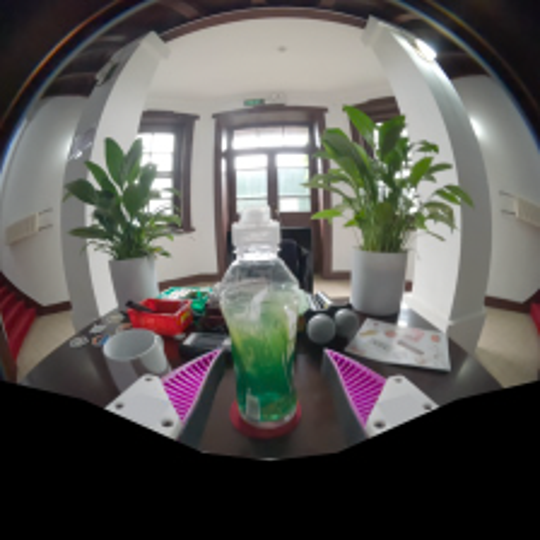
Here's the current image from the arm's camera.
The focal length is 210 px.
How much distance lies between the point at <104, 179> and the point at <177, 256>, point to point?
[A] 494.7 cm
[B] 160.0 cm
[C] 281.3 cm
[C] 281.3 cm

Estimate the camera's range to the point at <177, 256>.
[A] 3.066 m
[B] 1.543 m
[A] 3.066 m

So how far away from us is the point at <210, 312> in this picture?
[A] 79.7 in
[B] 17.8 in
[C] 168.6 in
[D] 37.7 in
[B] 17.8 in

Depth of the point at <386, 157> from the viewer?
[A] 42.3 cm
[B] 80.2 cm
[A] 42.3 cm

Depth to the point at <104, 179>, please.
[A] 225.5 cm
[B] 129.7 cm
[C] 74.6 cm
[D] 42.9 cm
[D] 42.9 cm

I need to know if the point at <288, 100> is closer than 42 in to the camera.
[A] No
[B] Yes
[A] No

